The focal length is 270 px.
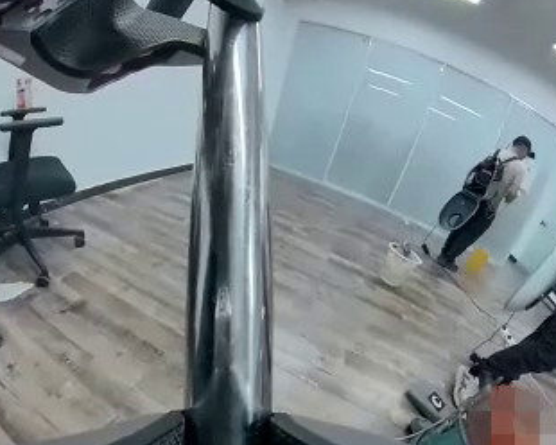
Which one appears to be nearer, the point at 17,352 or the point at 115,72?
the point at 115,72

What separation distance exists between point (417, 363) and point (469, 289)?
6.085 ft

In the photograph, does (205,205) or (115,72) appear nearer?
(205,205)

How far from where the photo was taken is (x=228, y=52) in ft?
0.45

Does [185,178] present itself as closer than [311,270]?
No

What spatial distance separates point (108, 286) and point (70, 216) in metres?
0.90

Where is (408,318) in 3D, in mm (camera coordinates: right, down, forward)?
(888, 601, 1691)

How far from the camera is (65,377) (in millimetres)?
650

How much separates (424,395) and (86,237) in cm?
206.6

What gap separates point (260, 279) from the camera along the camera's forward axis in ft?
0.34

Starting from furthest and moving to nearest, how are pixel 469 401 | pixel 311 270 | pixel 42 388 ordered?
pixel 311 270 → pixel 469 401 → pixel 42 388

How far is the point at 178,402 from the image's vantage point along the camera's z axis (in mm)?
733

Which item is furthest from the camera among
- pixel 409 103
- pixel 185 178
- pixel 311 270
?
pixel 409 103

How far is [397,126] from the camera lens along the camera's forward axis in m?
4.26

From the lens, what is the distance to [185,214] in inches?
83.82

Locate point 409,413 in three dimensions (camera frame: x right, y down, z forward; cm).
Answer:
(62.2, 80.1, 97.6)

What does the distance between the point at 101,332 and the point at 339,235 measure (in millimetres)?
2257

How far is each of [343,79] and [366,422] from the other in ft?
15.10

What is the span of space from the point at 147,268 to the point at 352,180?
396.8 cm

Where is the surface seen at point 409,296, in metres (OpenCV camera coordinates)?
(1.033, 0.533, 1.991)

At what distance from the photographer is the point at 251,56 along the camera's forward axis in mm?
141

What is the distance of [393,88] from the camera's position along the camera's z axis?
4.12m

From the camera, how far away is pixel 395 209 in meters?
4.60
